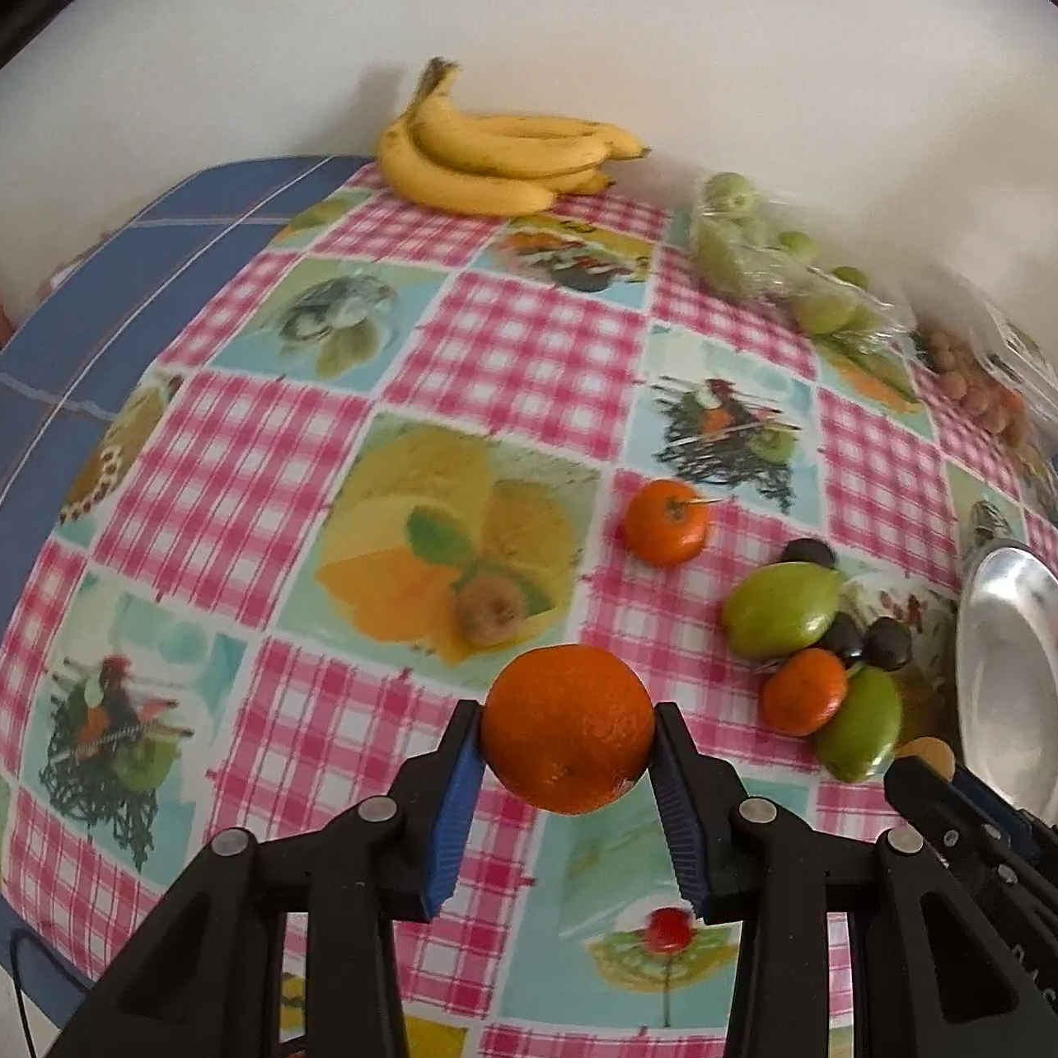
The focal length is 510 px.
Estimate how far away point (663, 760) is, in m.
0.096
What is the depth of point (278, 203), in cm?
29.9
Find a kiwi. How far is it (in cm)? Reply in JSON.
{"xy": [491, 608], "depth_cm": 17.5}
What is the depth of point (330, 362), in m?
0.233
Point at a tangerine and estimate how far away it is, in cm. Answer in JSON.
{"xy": [666, 523], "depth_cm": 19.4}
